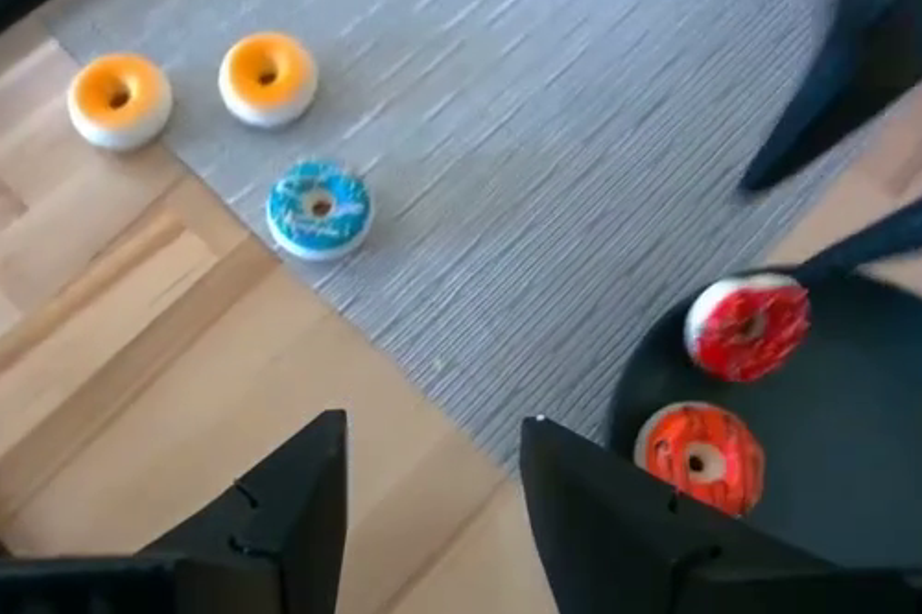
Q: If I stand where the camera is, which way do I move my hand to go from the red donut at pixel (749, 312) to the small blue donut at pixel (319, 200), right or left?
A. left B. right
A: A
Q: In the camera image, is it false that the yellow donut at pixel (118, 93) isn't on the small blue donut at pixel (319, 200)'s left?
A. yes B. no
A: A
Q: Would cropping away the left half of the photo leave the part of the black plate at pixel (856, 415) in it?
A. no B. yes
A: B
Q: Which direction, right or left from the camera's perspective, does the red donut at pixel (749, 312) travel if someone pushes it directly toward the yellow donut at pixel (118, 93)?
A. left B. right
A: A
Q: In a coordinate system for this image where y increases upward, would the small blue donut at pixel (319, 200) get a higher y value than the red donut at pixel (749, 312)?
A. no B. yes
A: B
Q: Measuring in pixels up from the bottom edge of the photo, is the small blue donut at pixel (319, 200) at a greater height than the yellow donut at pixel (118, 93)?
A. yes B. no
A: B
